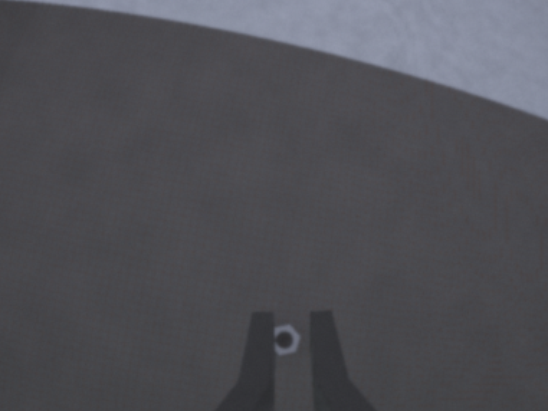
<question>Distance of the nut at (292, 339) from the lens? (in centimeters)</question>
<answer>40.4 centimeters</answer>
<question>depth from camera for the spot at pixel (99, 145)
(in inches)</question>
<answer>17.0 inches</answer>
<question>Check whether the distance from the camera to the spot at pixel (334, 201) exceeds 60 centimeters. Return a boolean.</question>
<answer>false</answer>
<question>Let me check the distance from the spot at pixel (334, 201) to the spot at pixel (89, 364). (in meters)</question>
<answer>0.289 meters</answer>
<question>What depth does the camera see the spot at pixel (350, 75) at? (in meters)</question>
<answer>0.497 meters</answer>
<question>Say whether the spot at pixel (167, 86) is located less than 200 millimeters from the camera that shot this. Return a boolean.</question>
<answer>false</answer>
